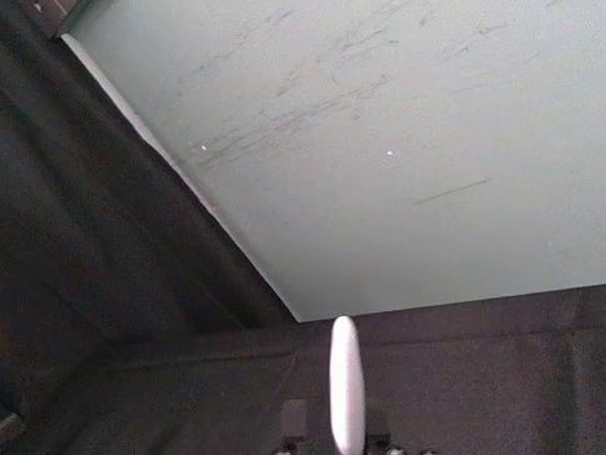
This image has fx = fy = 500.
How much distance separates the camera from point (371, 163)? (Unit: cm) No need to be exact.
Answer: roughly 77 cm
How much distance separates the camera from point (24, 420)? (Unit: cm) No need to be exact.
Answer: roughly 86 cm
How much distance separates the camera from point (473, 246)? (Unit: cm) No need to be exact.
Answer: roughly 78 cm
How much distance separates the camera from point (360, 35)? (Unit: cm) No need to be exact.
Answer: roughly 65 cm
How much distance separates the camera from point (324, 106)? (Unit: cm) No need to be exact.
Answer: roughly 74 cm
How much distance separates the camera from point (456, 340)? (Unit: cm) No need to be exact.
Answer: roughly 39 cm
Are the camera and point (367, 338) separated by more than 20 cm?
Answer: yes
